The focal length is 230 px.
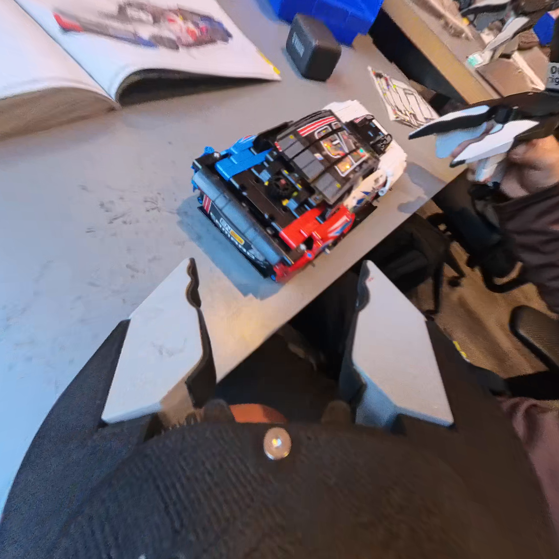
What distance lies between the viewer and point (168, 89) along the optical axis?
263 millimetres

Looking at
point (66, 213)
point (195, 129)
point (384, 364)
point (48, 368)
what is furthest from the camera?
point (195, 129)

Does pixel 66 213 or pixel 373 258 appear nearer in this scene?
pixel 66 213

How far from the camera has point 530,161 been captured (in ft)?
1.009

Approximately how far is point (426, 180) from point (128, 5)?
47.8cm

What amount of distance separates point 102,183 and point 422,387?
0.830 feet

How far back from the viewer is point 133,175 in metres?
0.208

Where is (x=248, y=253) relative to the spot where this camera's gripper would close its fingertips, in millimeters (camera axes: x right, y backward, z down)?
(-26, -48, -7)

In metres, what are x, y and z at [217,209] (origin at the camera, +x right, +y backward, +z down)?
(-0.050, -0.192, -0.057)

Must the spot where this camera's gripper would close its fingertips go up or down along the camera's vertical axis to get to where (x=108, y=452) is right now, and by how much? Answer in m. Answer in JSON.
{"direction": "down", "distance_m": 0.053}

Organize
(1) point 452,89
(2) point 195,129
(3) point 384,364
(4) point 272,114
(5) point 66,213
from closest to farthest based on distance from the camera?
(3) point 384,364, (5) point 66,213, (2) point 195,129, (4) point 272,114, (1) point 452,89

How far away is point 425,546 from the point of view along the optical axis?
0.038 metres

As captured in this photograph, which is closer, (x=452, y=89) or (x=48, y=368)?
(x=48, y=368)

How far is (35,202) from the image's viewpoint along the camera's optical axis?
17.1cm

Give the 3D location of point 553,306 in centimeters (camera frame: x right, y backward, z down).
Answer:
(45.5, -39.0, 4.5)

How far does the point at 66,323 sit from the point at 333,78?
53.0 cm

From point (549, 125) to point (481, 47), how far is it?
0.579 m

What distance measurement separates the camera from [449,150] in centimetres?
36.1

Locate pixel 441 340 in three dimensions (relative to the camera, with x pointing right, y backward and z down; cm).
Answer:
(5.5, -7.9, 2.0)

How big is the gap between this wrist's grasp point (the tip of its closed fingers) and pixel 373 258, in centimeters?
77.5

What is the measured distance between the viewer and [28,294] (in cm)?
15.0

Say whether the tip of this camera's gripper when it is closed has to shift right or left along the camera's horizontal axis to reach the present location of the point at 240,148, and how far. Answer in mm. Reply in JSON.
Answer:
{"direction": "left", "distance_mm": 32}

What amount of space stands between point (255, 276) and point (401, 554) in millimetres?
190

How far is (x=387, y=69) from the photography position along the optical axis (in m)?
0.534

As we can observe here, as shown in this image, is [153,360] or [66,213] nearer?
[153,360]

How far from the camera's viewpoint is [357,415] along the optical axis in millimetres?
75

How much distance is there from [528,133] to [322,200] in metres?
0.279
